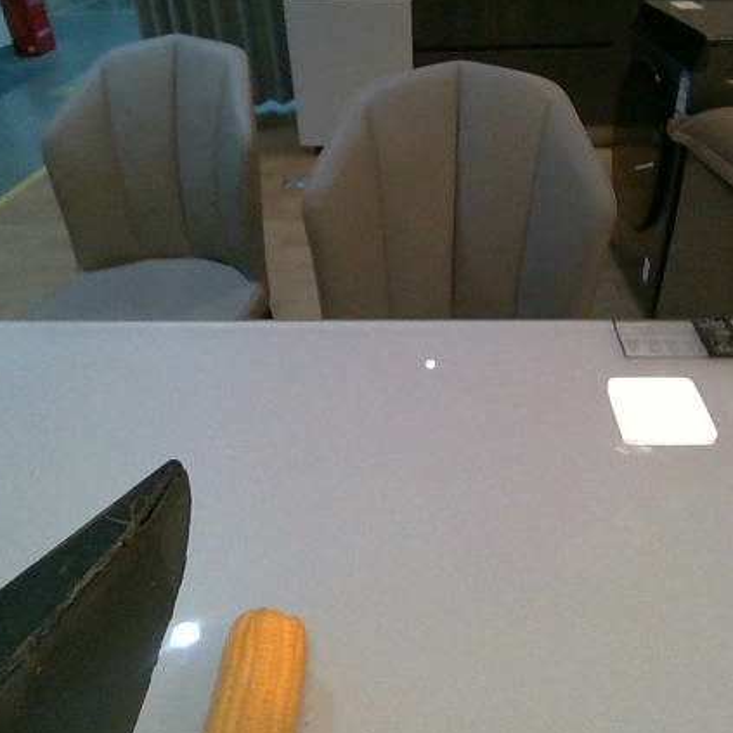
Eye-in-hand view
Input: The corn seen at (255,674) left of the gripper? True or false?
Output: True
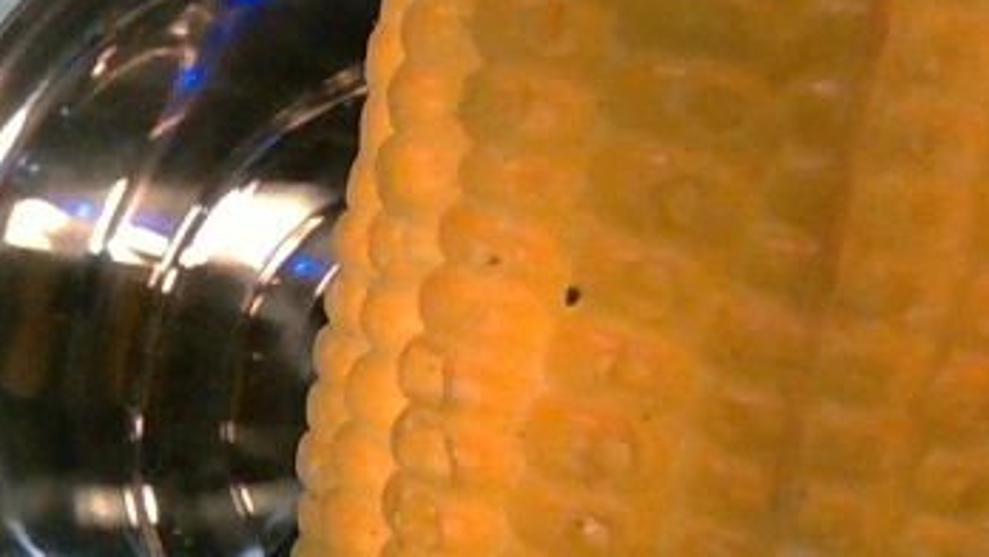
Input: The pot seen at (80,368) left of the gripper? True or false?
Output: True
